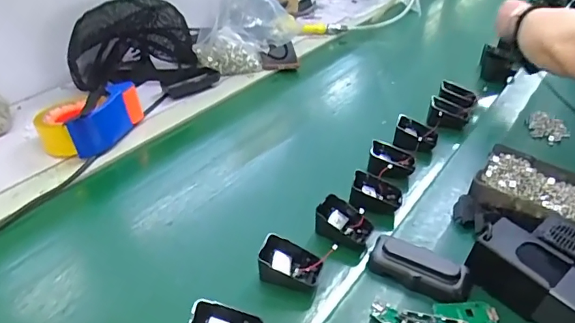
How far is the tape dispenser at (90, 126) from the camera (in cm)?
73.6
